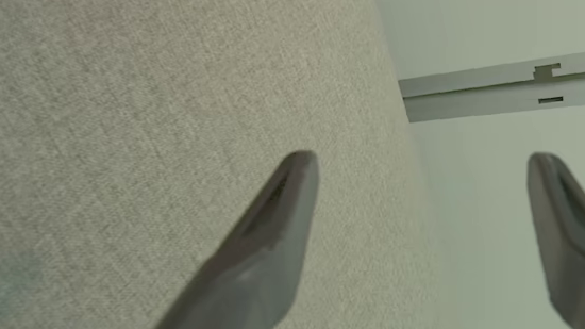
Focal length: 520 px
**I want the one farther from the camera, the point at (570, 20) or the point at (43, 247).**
The point at (570, 20) is deeper.

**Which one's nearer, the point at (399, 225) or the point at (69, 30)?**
The point at (69, 30), by the look of it.

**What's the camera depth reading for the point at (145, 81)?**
Around 189 millimetres.

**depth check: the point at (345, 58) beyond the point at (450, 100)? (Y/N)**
N

